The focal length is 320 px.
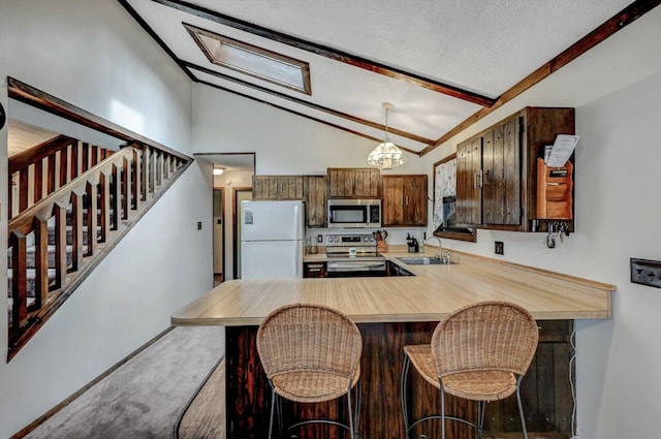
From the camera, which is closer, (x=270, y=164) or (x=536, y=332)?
(x=536, y=332)

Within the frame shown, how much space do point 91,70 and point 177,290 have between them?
8.66ft

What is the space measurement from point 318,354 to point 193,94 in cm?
472

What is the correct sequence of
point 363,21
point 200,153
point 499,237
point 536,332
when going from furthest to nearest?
point 200,153
point 499,237
point 363,21
point 536,332

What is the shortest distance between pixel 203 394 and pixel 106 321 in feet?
3.74

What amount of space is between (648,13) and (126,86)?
3.90 metres

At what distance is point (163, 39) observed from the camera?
371 cm

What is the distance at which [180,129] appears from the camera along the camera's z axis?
14.3ft

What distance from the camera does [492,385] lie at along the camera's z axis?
4.49 feet

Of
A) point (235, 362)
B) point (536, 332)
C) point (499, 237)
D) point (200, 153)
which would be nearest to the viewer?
point (536, 332)

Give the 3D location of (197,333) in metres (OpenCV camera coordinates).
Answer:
(-1.60, 1.37, 3.82)

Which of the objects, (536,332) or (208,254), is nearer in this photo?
(536,332)

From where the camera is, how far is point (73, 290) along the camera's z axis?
2418mm

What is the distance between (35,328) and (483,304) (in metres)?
2.69

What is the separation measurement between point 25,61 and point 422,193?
4.16m

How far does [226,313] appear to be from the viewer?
63.1 inches

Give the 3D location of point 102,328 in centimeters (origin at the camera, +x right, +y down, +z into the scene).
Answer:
(-197, 95, 275)

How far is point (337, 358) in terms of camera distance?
1.32 m

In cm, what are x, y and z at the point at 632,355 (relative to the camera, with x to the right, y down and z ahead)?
(144, 65, 151)

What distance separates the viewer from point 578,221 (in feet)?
5.95

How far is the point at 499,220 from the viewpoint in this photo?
2.12m

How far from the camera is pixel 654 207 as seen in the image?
4.61 ft

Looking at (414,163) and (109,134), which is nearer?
(109,134)
